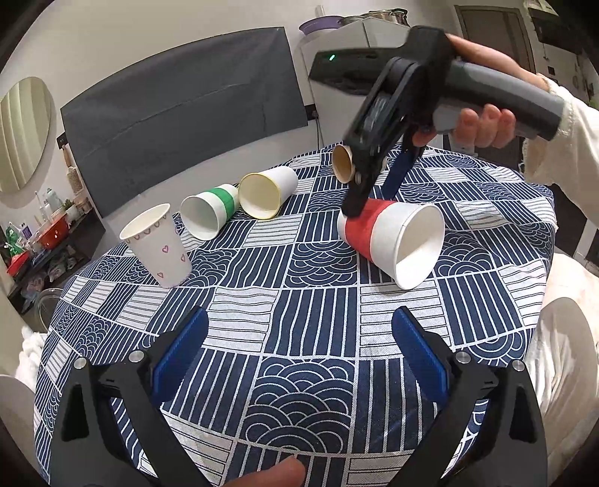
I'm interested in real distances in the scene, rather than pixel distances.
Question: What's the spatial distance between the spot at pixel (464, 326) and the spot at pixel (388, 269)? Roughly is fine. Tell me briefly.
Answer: Around 8cm, point to point.

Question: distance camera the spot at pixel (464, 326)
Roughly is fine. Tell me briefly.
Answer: Roughly 14cm.

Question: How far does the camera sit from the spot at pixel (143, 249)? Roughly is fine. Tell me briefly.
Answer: 21cm or so.

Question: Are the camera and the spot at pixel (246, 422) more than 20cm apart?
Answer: No.

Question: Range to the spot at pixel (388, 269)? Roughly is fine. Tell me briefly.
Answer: Maybe 17cm.

